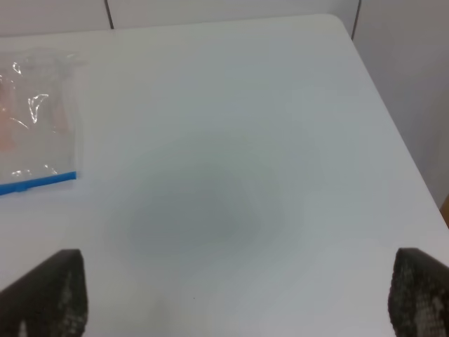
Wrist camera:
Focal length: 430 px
Does the blue zipper strip lie on the left-hand or right-hand side of the gripper?
left

What forward distance along the gripper's axis separates the fingertips from the blue zipper strip (centimetres)?
32.4

